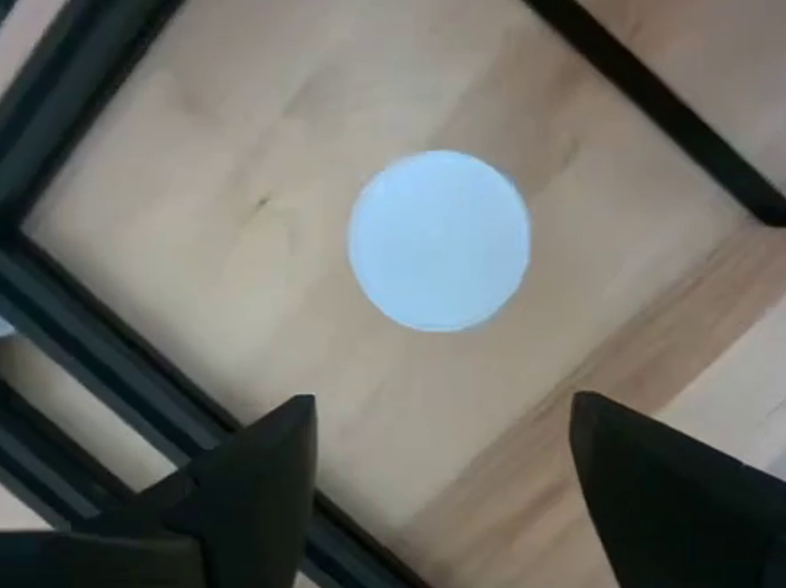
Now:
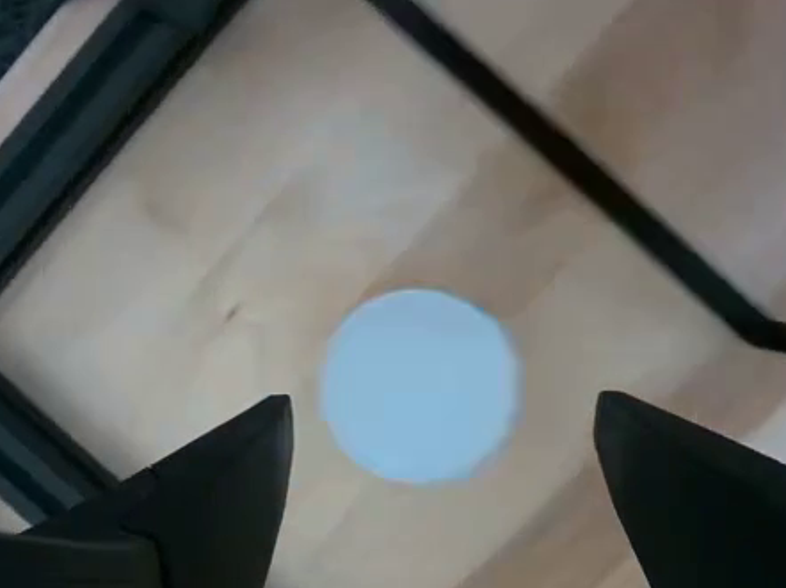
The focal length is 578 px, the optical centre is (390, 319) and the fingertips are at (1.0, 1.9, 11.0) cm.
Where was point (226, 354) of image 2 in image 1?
[260, 239]
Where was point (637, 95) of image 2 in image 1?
out of view
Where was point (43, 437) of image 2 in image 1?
[96, 318]
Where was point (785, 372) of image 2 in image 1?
out of view
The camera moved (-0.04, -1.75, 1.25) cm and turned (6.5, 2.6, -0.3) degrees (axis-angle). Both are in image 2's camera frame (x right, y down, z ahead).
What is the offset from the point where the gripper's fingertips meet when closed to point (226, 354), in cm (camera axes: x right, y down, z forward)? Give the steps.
Same point in image 1: (260, 239)
Lens distortion: small
Corrected for the turn = (260, 239) rotated by (-6.5, -2.6, 0.3) degrees = (234, 304)
Disparity in y = 304 - 354 = -50 px
Pixels from centre = 304 - 319 = -15 px
Depth = (focal length * move down - pixels from centre * move ahead) / disparity = (578 * (-1.75) - (-15) * 1.25) / (-50) = (-1011.5 - (-18.75)) / (-50) = -992.75 / (-50) = 19.9 cm
Right of the camera = (x - centre x) * depth / focal length = (226 - 390) * 19.9 / 578 = -5.6 cm
Down from the camera = (y - centre y) * depth / focal length = (354 - 319) * 19.9 / 578 = 1.2 cm
Offset = (right, down, depth) - fingertips = (-5.6, 1.2, 19.9) - (1.0, 1.9, 11.0) = (-6.6, -0.7, 8.9) cm
Would closing now pinch that exact spot? no
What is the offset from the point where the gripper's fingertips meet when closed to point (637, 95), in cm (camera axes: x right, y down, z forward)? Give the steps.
Same point in image 1: out of view, so can't triangulate
Depth ≈ 18.6 cm
Right of the camera = (x - centre x) * depth / focal length = (637 - 390) * 18.6 / 578 = 7.9 cm
Down from the camera = (y - centre y) * depth / focal length = (95 - 319) * 18.6 / 578 = -7.2 cm
Offset = (right, down, depth) - fingertips = (7.9, -7.2, 18.6) - (1.0, 1.9, 11.0) = (6.9, -9.1, 7.6) cm
Would closing now pinch that exact spot? no
